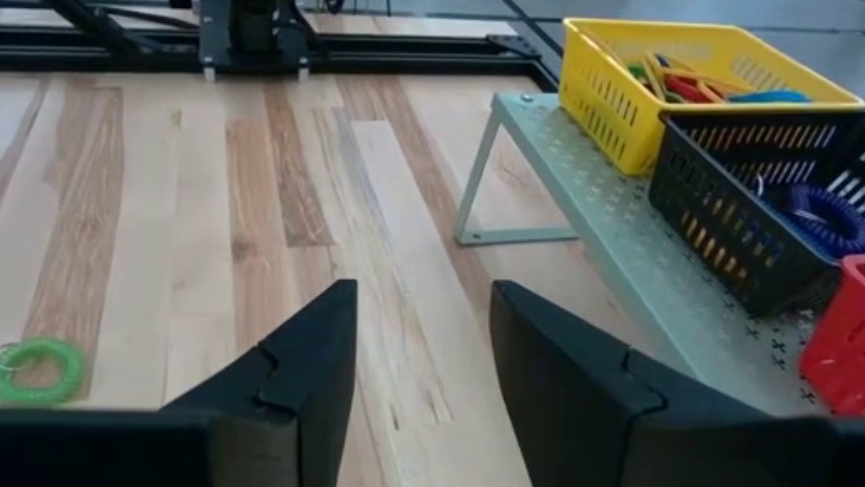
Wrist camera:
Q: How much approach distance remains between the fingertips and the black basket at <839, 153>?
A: Still 22.4 cm.
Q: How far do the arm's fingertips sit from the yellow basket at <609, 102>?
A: The yellow basket at <609, 102> is 26.9 cm away.
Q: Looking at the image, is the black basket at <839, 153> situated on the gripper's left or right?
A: From what I can see, right.
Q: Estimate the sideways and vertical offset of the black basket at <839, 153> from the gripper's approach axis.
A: It's 27.3 cm right and 2.8 cm down.
